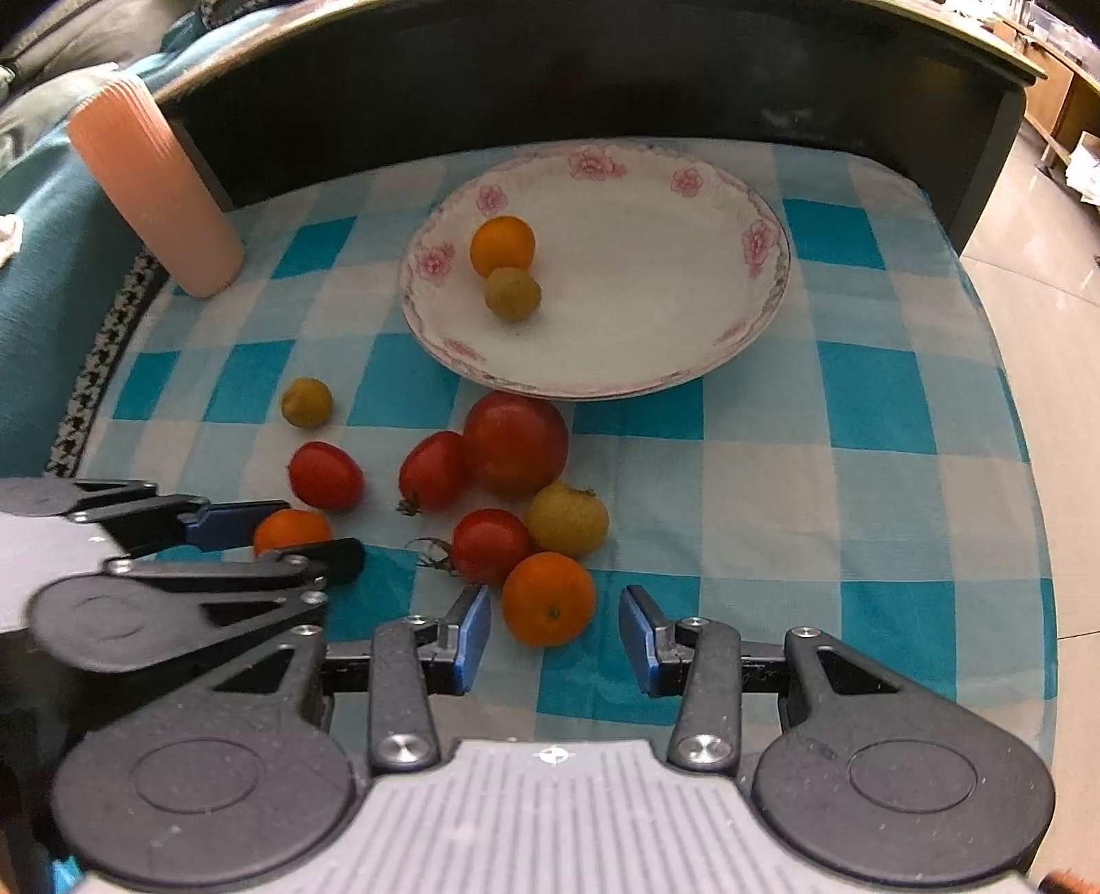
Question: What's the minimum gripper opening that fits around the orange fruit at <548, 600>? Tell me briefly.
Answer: The orange fruit at <548, 600>: about 3.2cm.

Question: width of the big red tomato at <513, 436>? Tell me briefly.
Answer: Best guess: 4.1cm.

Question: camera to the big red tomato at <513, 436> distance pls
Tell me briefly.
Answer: Maybe 18.4cm.

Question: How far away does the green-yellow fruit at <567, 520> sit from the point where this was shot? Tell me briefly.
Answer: Estimated at 18.1cm.

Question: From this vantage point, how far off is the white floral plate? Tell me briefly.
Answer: Depth: 23.7cm.

